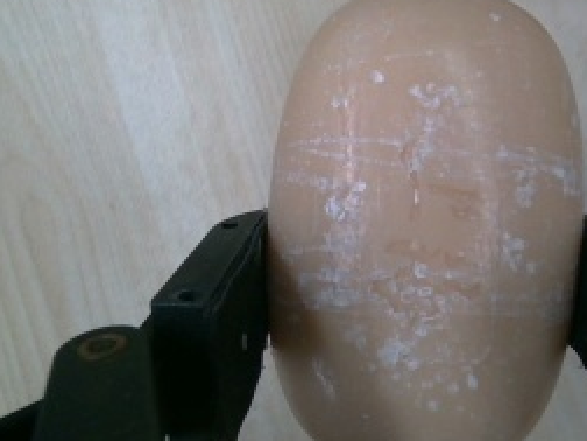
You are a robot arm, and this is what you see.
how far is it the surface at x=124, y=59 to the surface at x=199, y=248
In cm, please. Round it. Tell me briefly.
Close to 10 centimeters.
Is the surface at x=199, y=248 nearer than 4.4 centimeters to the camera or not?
no
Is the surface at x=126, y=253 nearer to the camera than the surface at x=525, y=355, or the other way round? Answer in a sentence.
The surface at x=525, y=355 is closest.
